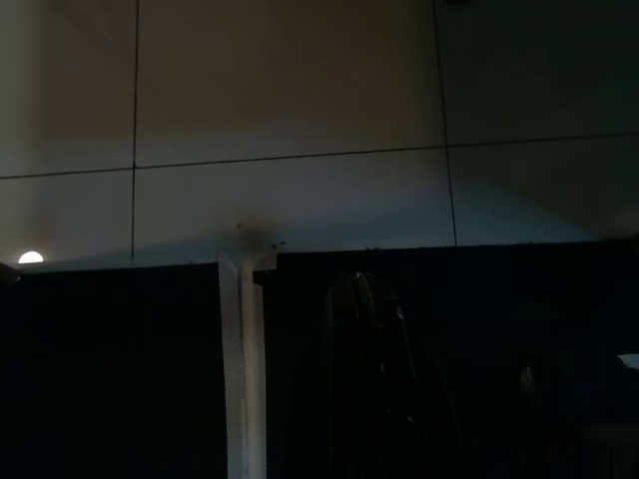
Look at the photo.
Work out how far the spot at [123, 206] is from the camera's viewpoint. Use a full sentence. From where the picture was taken, the spot at [123, 206] is about 661 millimeters away.
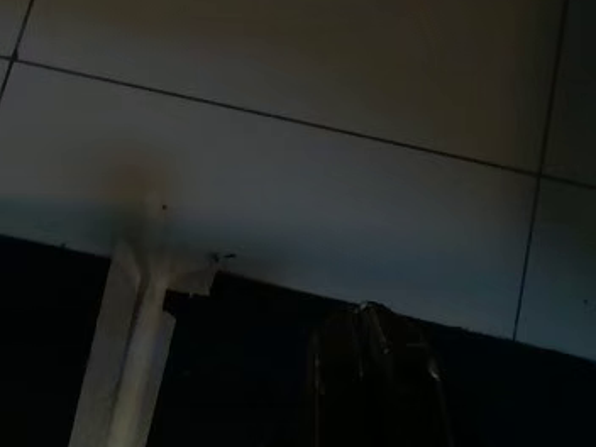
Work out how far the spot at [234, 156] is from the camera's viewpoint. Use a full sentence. From where the picture was taken, the spot at [234, 156] is about 642 millimeters away.
